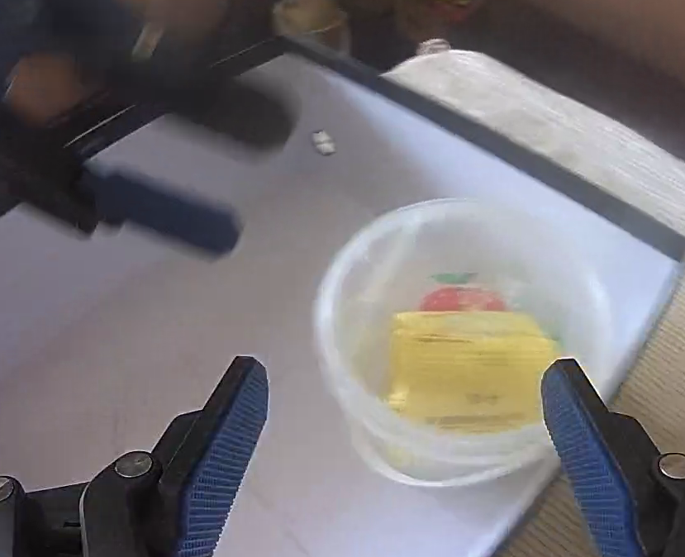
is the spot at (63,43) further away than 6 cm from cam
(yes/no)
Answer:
Yes.
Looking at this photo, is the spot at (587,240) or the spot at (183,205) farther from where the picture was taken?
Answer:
spot at (587,240)
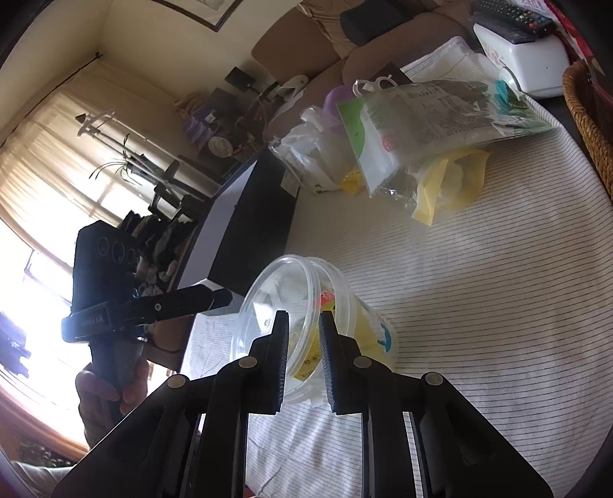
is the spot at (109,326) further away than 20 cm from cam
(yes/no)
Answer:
No.
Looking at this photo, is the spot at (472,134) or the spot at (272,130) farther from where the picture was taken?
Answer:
spot at (272,130)
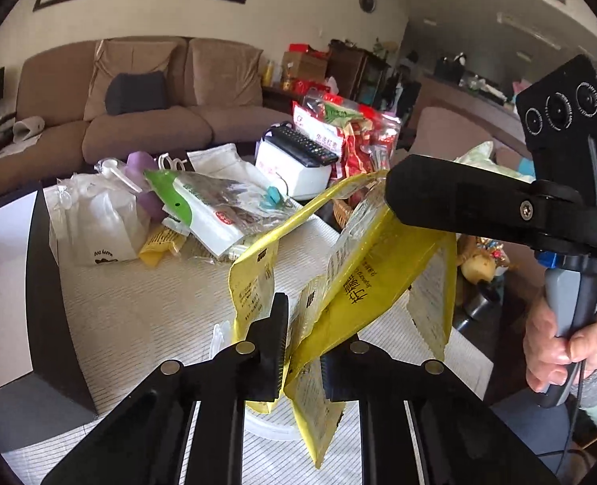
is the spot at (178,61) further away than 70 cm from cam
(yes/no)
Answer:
Yes.
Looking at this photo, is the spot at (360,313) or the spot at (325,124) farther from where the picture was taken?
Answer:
spot at (325,124)
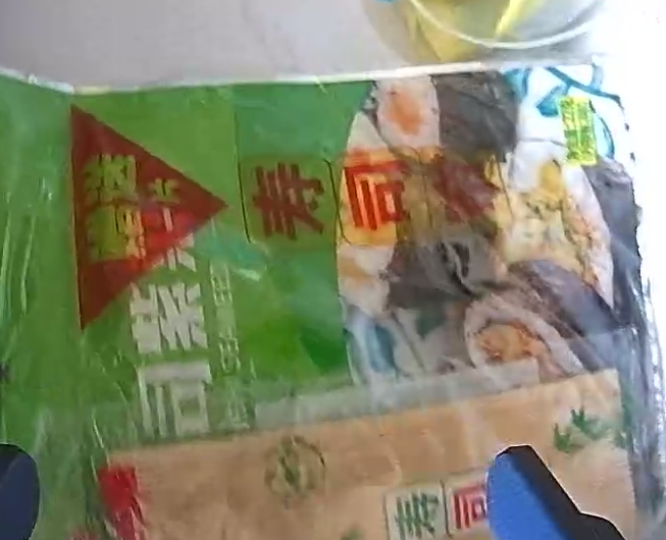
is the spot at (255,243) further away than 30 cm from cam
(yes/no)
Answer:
No.
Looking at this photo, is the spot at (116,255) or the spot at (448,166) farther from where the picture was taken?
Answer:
spot at (448,166)
